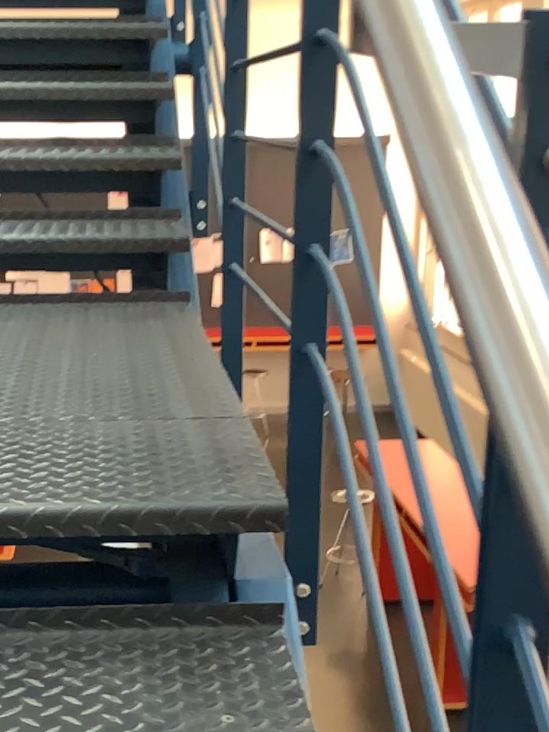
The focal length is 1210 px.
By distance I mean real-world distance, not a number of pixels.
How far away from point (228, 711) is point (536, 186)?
69cm

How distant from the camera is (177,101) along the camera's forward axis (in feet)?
11.2

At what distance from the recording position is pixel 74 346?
2322 mm

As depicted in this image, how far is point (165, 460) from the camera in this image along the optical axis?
5.24ft

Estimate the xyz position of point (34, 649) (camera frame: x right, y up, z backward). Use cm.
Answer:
(-28, -33, -138)

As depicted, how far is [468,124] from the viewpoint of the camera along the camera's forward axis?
22.5 inches

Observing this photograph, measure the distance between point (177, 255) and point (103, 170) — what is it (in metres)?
0.41

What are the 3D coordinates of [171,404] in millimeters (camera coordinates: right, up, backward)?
(-162, -60, -1898)

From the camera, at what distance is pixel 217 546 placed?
1588 millimetres

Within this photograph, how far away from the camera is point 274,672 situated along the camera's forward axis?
4.44 ft

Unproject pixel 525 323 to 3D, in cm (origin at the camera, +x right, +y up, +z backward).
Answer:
(10, 2, -48)

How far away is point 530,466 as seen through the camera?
0.45 meters

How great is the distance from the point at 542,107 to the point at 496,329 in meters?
0.37

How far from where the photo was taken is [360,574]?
4.53ft

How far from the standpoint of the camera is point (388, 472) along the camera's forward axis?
1.23 metres
